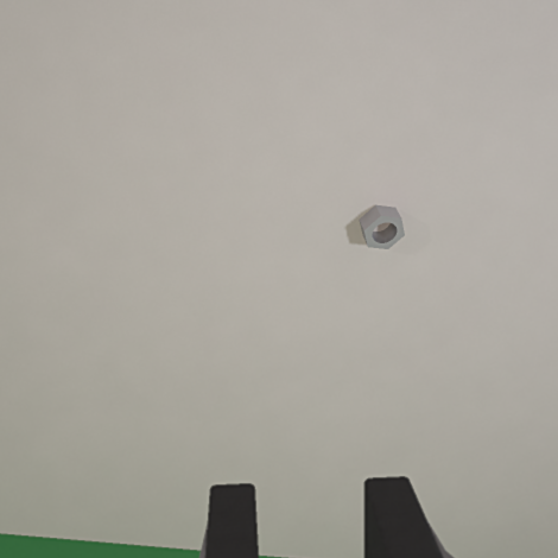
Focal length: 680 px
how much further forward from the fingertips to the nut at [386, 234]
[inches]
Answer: 8.9 inches.
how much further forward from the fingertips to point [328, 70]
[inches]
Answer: 7.5 inches.
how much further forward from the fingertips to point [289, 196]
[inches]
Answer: 8.4 inches.
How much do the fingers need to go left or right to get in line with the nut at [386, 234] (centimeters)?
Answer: Right: 6.2 centimeters.
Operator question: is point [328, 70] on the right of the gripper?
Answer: Yes.
